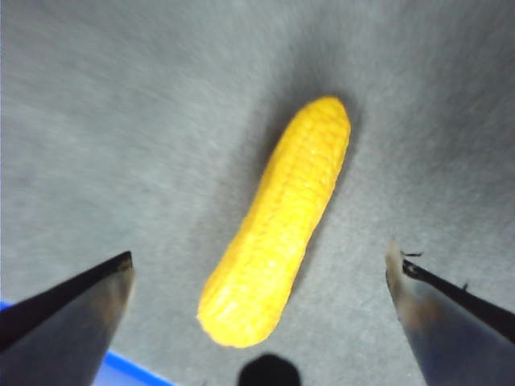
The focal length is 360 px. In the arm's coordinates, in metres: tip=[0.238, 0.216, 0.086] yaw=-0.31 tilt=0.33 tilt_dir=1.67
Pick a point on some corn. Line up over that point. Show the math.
Corn: at (278, 221)
Going straight down, the gripper lands at: (272, 244)
Gap right in the image: about 0.002 m
Gap up in the image: about 0.010 m
Image right, in the arm's axes = (cos(yaw), sin(yaw)) = (cos(-0.31), sin(-0.31)) = (0.952, -0.305)
Image up, in the arm's axes = (-sin(yaw), cos(yaw)) = (0.305, 0.952)
Move = gap right * image right + gap up * image up = 0.002 * (0.952, -0.305) + 0.010 * (0.305, 0.952) = (0.005, 0.009) m
Target = tip + move = (0.238, 0.216) + (0.005, 0.009) = (0.243, 0.225) m
Distance to move = sqrt(0.005^2 + 0.009^2) = 0.010 m
Already lined up (within 0.02 m)? 0.010 < 0.02, so yes
